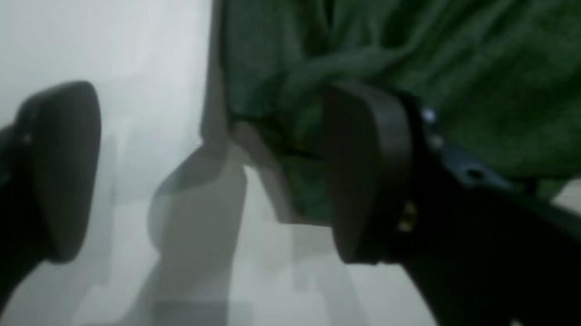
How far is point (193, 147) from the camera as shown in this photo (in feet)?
0.47

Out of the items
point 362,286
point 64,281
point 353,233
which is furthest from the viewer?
point 362,286

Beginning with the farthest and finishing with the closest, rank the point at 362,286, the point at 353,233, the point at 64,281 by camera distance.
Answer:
1. the point at 362,286
2. the point at 64,281
3. the point at 353,233

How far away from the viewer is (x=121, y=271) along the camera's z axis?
13.3 centimetres

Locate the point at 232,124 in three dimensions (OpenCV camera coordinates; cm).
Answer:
(-2.1, -1.4, 15.0)

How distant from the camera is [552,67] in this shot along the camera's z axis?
194 millimetres

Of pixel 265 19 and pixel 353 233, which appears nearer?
pixel 353 233

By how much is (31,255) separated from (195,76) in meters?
0.09

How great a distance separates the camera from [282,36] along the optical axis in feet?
0.50

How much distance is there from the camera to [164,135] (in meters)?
0.14

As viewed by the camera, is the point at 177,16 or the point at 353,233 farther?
the point at 177,16

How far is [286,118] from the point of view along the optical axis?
14.7 cm

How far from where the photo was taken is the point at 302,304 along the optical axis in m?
0.16

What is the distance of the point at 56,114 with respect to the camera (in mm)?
80

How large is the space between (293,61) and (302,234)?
0.06 meters

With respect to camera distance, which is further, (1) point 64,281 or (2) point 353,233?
(1) point 64,281

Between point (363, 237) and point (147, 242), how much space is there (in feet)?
0.26

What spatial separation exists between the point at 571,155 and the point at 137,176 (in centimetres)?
18.5

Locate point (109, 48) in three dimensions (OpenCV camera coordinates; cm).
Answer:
(-5.9, -3.8, 13.1)

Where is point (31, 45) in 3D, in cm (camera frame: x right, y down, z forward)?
(-8.1, -3.7, 12.0)

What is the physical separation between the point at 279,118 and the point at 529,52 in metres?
0.12

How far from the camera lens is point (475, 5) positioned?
7.51 inches

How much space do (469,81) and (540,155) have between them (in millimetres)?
49
